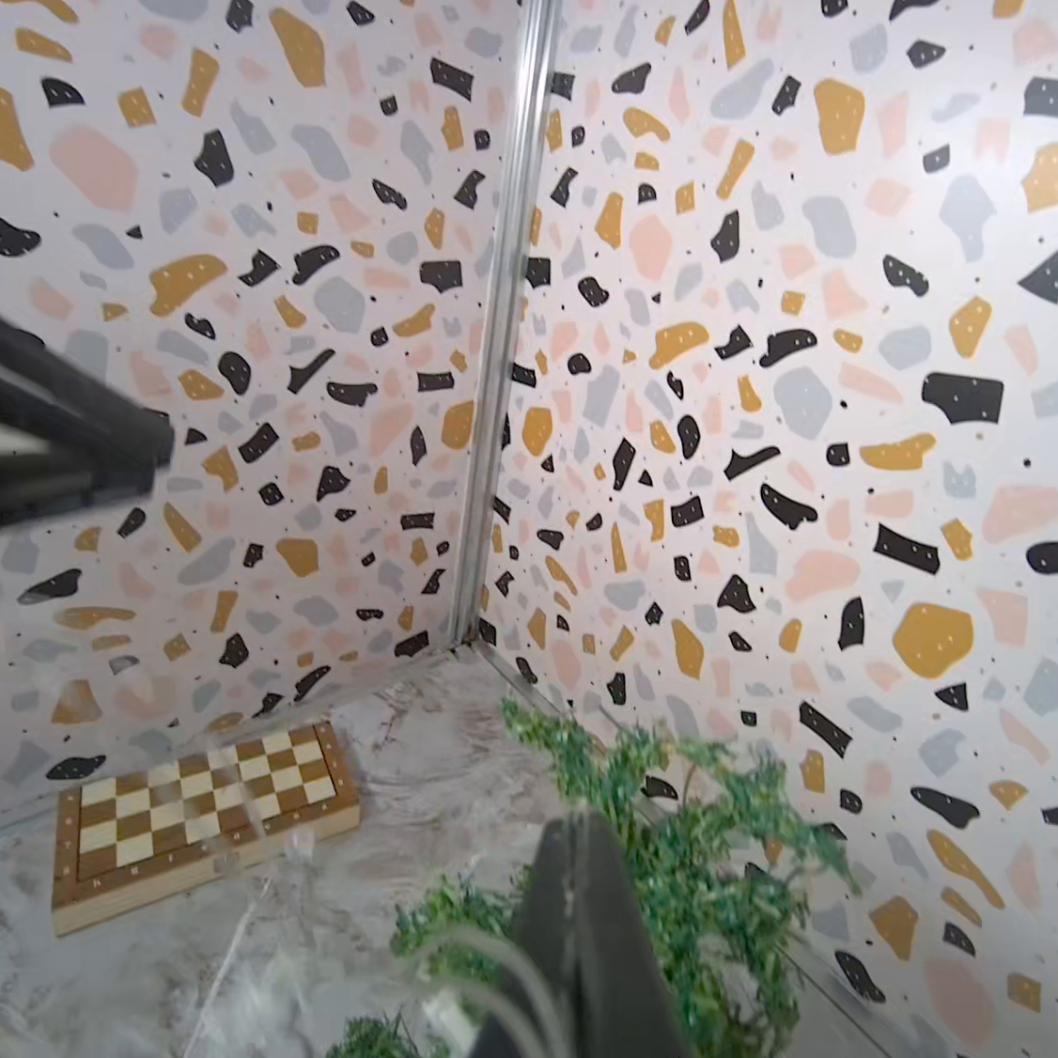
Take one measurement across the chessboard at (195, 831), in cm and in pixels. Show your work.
Physical span ≈ 12.3 cm
Endpoints: (170, 762), (213, 879)
Span in the image = √((213 − 170)² + (879 − 762)²) = 125 px
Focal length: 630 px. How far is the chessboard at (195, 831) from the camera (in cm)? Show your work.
Distance = focal length × physical span ÷ span in the image = 630 × 12.3 ÷ 125 = 62.0 cm
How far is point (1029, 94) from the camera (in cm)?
44.2
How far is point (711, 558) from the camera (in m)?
0.670
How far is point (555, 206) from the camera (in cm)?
75.8
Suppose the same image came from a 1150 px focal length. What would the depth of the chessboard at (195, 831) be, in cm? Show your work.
Distance = focal length × physical span ÷ span in the image = 1150 × 12.3 ÷ 125 = 113.2 cm
